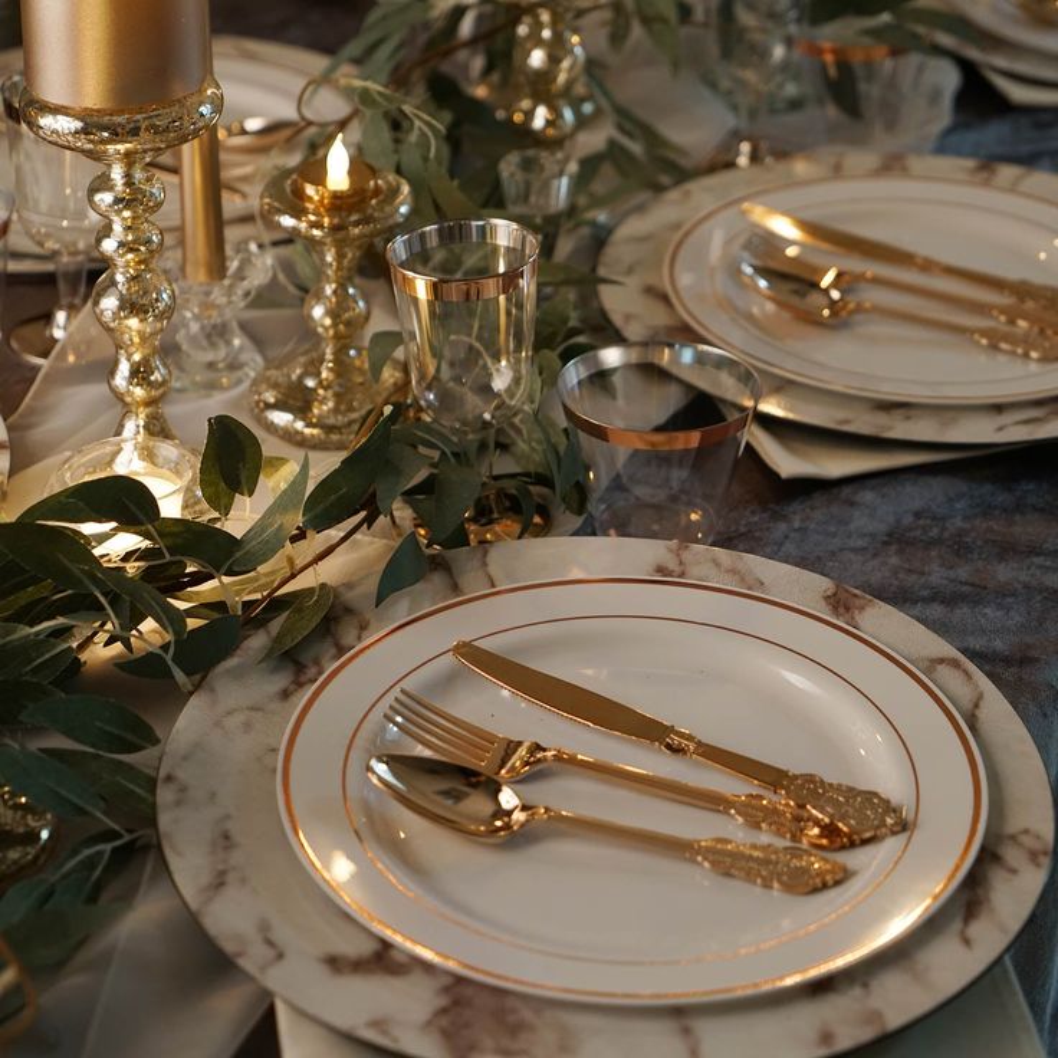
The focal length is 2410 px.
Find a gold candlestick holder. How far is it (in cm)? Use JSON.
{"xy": [130, 262], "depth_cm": 108.5}
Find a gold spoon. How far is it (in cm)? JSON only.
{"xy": [511, 814], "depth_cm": 89.6}
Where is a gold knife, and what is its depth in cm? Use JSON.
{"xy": [684, 743], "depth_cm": 93.6}
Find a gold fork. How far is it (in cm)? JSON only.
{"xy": [536, 756], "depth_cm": 92.6}
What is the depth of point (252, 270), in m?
1.25
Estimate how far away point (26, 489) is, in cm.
112.8
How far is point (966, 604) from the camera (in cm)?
105.8
